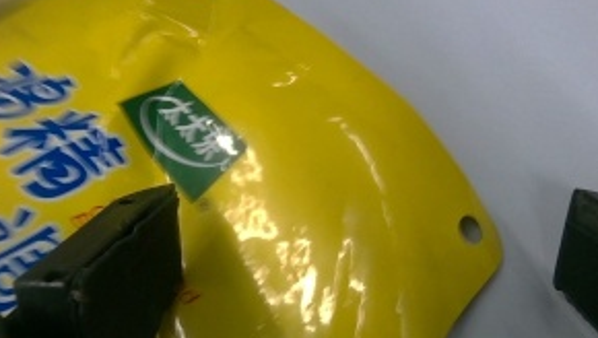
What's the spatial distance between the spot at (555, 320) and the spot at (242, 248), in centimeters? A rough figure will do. That's roughly 7 centimeters.
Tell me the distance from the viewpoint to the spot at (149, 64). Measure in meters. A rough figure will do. It's about 0.12 meters away.
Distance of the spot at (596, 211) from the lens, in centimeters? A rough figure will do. About 8 centimeters from the camera.
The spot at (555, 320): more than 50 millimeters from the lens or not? yes
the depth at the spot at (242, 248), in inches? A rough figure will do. I'd estimate 4 inches.
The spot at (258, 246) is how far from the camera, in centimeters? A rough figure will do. Close to 9 centimeters.
